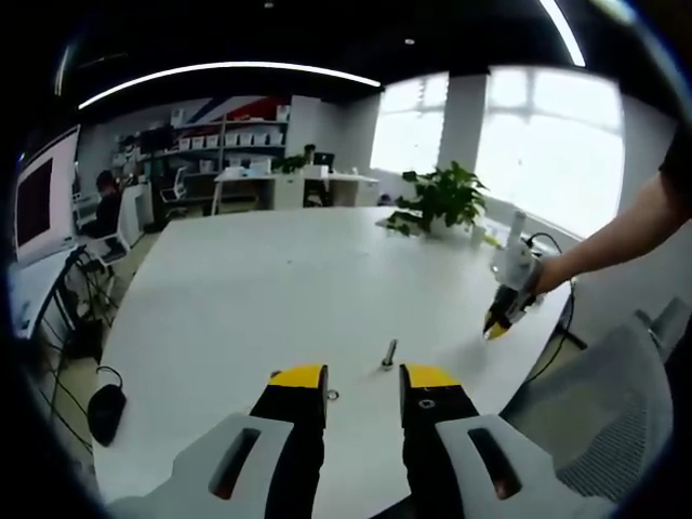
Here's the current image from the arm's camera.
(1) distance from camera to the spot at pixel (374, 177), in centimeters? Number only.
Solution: 397
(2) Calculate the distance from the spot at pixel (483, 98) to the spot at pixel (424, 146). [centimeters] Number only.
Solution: 121
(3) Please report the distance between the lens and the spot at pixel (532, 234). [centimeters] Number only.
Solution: 187
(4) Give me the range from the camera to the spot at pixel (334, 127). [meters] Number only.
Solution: 4.72
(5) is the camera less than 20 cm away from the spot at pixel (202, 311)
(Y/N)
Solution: N
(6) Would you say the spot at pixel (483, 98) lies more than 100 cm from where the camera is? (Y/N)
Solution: Y
